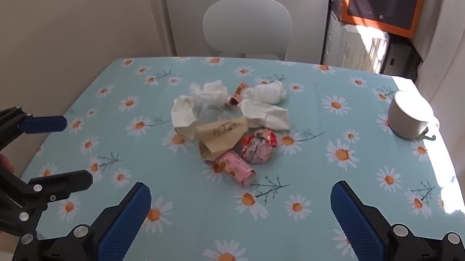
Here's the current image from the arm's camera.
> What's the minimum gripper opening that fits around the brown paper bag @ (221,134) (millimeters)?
That'd be about 73mm.
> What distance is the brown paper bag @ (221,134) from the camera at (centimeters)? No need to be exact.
Depth: 36cm.
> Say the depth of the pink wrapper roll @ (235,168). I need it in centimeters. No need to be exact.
33cm from the camera.
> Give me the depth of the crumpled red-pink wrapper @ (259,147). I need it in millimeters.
That's 344mm.
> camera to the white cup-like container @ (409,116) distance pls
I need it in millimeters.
333mm from the camera.
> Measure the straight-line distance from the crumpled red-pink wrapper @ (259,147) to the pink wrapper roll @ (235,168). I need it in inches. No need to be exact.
Approximately 2in.
